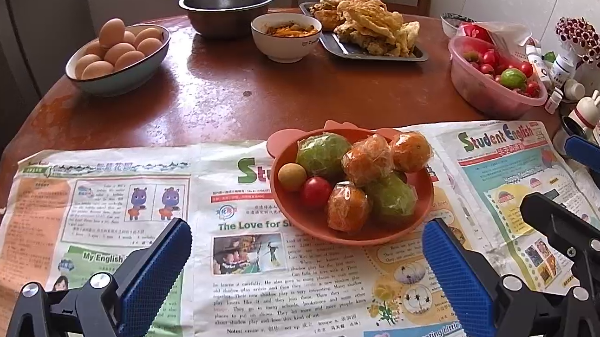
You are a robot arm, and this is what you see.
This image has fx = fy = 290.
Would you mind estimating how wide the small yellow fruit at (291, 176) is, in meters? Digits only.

0.025

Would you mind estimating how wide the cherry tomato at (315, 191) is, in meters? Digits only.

0.025

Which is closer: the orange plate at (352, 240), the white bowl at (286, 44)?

orange plate

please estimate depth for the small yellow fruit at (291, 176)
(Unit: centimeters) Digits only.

25.4

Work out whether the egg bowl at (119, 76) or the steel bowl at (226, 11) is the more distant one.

steel bowl

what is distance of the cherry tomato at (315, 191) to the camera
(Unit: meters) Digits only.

0.245

